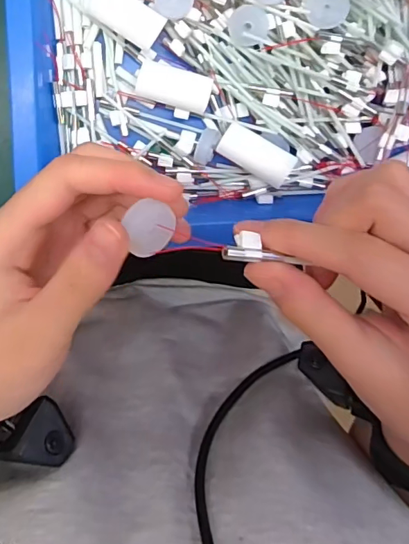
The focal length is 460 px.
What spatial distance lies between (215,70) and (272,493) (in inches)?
8.75

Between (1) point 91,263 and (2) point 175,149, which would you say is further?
(2) point 175,149

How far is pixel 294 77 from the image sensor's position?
246 millimetres

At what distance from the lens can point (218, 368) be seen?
404 millimetres

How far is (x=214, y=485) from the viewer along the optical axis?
0.29m

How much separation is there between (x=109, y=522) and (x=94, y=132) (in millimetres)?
198

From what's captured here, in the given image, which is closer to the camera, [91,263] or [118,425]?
[91,263]

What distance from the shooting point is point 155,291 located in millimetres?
518

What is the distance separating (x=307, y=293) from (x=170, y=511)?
155 mm

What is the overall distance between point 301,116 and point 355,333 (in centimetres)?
12.6

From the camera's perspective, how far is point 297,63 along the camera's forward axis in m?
0.24

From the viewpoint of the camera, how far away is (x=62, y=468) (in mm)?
282

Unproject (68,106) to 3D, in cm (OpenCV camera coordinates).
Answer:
(-7.4, -9.0, 23.3)

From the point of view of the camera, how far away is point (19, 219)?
16.0 centimetres

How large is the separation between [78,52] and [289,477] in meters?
0.26

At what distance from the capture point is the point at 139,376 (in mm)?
372

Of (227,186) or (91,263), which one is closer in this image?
(91,263)

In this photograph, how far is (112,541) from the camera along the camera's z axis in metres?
0.26

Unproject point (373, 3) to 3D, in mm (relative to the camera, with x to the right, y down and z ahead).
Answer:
(87, -139, 227)

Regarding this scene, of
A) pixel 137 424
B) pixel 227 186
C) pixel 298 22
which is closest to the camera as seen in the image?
pixel 298 22

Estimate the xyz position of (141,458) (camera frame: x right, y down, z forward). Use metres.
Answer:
(-0.040, 0.103, 0.303)

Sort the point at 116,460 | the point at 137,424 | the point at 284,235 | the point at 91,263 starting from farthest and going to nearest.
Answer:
the point at 137,424 > the point at 116,460 > the point at 284,235 > the point at 91,263

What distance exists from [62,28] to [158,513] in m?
0.26
